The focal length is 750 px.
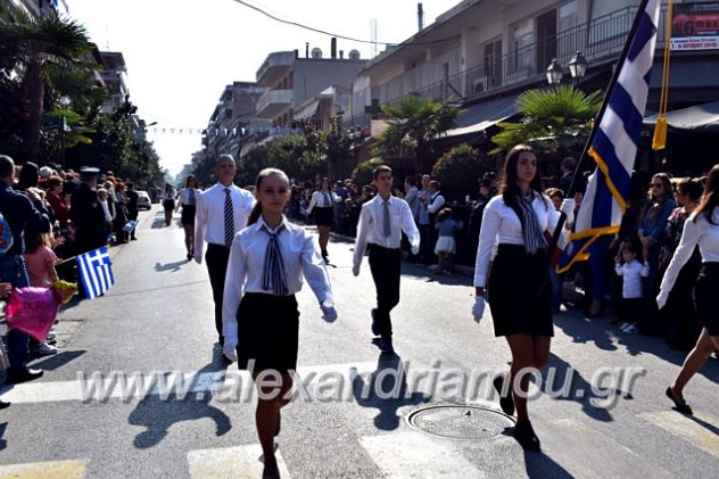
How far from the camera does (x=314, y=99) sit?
5627cm

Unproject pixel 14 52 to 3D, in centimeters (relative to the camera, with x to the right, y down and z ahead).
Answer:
(-847, -458, 1843)

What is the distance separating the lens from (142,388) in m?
6.33

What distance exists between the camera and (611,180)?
5.49m

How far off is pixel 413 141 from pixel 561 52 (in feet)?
16.9

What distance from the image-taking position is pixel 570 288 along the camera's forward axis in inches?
451

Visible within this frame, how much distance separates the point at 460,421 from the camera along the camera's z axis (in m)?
5.41

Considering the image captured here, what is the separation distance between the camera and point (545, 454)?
4802mm

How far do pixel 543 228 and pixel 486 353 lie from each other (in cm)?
268

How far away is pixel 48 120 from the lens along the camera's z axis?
62.6 feet

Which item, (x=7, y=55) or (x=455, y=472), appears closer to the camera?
(x=455, y=472)

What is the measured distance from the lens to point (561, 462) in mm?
4669

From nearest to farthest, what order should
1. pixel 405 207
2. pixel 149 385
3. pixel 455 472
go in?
pixel 455 472 < pixel 149 385 < pixel 405 207

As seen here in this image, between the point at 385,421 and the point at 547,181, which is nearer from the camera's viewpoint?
the point at 385,421

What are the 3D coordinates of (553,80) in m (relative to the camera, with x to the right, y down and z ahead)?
(4.16, -3.42, 16.11)

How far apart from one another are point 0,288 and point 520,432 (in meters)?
3.69

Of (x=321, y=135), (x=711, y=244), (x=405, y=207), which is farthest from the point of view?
(x=321, y=135)

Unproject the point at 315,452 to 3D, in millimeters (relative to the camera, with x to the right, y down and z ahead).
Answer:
(-280, 1361, 4823)

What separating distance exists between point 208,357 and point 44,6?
1440 inches

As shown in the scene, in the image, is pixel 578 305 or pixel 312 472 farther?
pixel 578 305

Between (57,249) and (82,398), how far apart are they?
6.36m

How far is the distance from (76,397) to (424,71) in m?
29.8

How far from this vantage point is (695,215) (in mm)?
5503
